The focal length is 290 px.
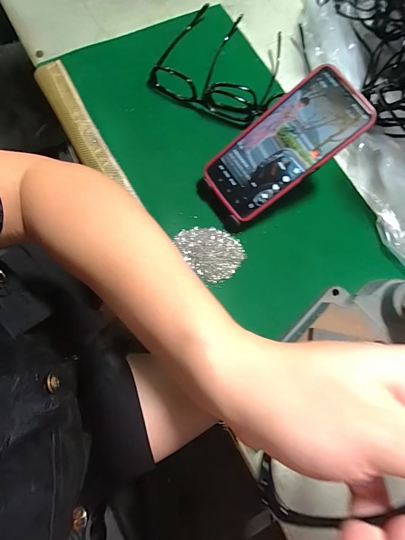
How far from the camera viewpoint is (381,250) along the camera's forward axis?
1.129 feet

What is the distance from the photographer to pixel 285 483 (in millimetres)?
302

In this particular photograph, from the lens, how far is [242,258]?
0.332 meters

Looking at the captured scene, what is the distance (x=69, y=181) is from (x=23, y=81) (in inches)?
20.59

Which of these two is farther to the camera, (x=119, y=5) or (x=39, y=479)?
(x=119, y=5)

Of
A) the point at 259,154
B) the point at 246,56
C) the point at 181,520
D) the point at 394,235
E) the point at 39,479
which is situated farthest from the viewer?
the point at 181,520

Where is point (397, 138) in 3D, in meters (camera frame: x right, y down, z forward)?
(0.254, -0.172, 0.347)

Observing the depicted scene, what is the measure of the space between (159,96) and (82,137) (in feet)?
0.364

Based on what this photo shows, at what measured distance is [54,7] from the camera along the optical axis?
37.3 centimetres

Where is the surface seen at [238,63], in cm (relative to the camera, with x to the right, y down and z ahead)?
(5.1, -29.3, 37.1)

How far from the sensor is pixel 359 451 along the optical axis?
10.4 cm

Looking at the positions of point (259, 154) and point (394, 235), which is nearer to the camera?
point (259, 154)

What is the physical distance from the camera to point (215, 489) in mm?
952

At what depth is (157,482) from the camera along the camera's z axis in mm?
1016

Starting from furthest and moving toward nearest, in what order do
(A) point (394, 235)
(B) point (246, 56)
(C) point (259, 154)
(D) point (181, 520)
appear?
(D) point (181, 520) > (B) point (246, 56) > (A) point (394, 235) > (C) point (259, 154)

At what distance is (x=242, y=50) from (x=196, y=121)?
138 mm

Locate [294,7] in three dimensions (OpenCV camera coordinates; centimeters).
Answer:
(14.4, -41.1, 39.6)

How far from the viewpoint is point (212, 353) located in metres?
0.136

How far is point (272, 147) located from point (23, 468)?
0.327 metres

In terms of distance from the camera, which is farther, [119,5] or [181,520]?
[181,520]

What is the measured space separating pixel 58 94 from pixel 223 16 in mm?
264

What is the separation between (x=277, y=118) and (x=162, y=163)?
14.5 centimetres

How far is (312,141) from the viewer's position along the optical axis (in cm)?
27.9
